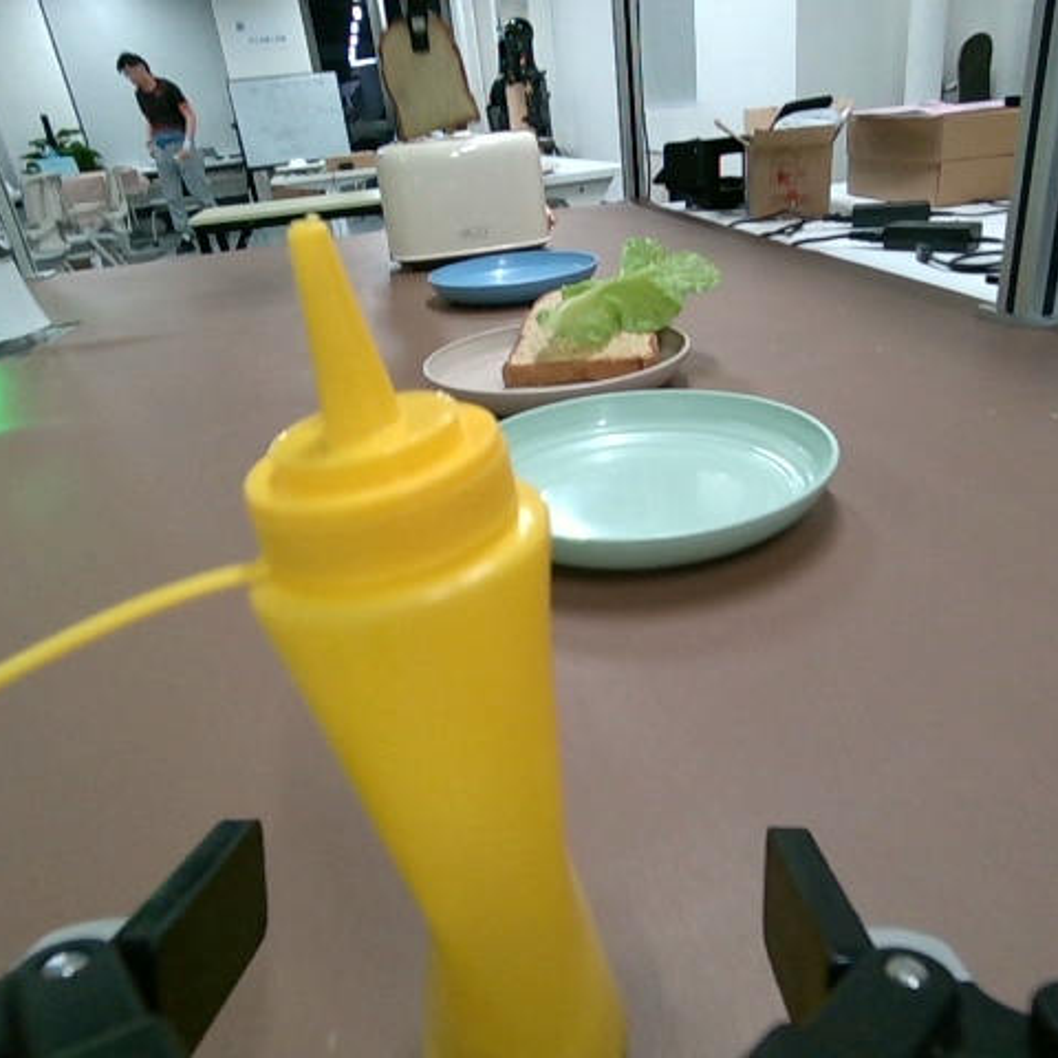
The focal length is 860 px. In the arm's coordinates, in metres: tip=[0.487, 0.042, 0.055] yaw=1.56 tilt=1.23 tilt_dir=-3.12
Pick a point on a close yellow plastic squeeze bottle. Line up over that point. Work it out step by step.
Close yellow plastic squeeze bottle: pixel (400, 594)
Spot straight below the gripper: (559, 1043)
Offset right in the image ≈ -0.005 m
Offset up in the image ≈ -0.026 m (as if seen from straight overhead; perspective puts the point's pixel above the landing spot)
Image right, in the arm's axes = (cos(yaw), sin(yaw)) = (cos(1.56), sin(1.56)) = (0.011, 1.000)
Image up, in the arm's axes = (-sin(yaw), cos(yaw)) = (-1.000, 0.011)
Move = offset right × image right + offset up × image up = -0.005 × (0.011, 1.000) + (-0.026) × (-1.000, 0.011) = (0.026, -0.005) m
Goal = tip + move = (0.487, 0.042) + (0.026, -0.005) = (0.513, 0.037) m
Length of the move = √(0.026² + (-0.005)²) = 0.026 m
Lined up already (within 0.02 m)? 0.026 ≥ 0.02, so no
